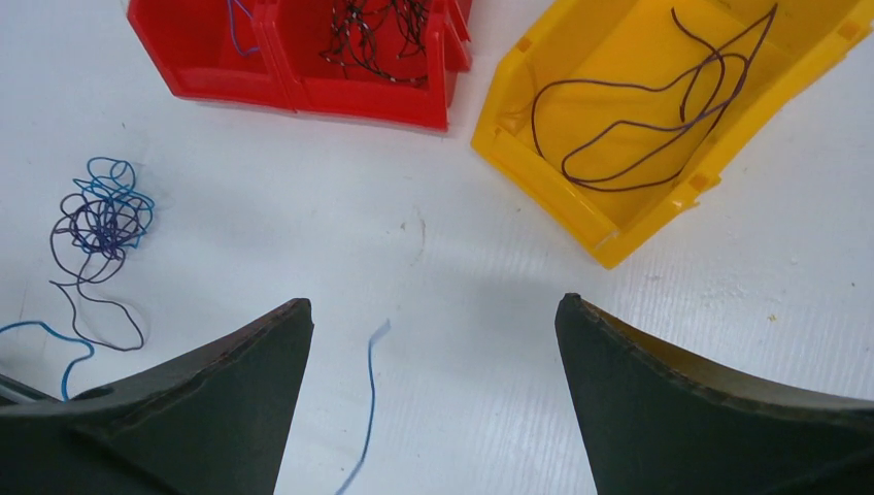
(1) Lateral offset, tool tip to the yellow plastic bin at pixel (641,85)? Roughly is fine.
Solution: 14 centimeters right.
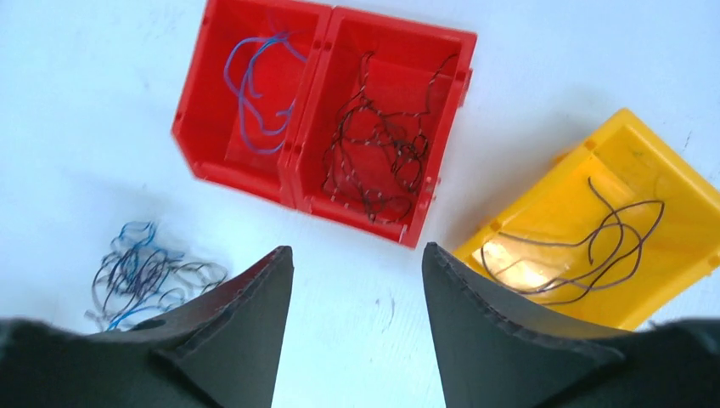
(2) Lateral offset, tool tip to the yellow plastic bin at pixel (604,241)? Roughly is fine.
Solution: 22 centimeters right.
